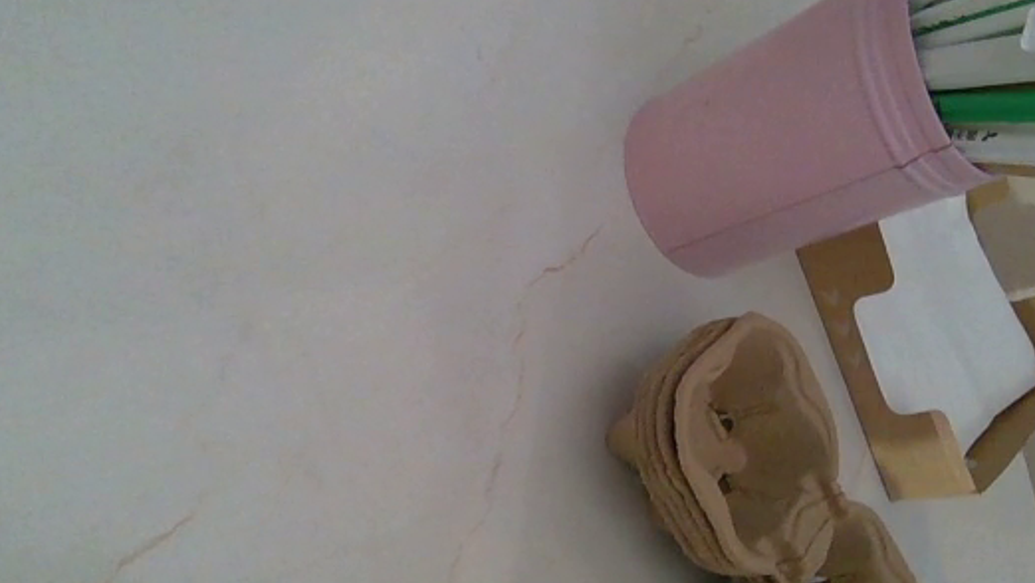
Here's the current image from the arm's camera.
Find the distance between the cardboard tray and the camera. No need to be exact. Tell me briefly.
The cardboard tray lies at roughly 19 in from the camera.

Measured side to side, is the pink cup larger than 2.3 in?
yep

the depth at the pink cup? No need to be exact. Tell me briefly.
Seen from the camera, the pink cup lies at a depth of 13 in.

